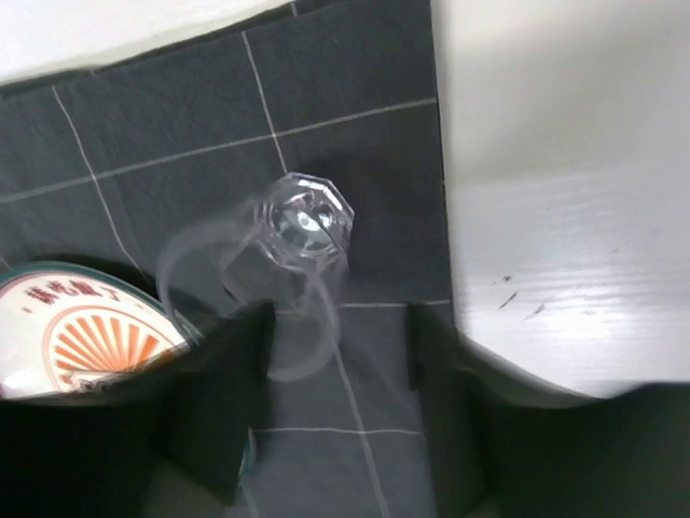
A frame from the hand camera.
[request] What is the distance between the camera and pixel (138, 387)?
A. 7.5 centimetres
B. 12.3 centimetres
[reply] A
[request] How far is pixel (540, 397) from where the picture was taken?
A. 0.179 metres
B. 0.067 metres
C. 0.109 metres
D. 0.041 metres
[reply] B
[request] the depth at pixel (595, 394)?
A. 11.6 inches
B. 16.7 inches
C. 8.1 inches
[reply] C
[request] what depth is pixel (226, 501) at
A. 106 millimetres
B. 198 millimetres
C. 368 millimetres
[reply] A
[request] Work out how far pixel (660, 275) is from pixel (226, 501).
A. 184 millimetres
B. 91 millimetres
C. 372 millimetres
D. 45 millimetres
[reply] A
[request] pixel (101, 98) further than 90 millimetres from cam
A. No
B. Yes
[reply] B
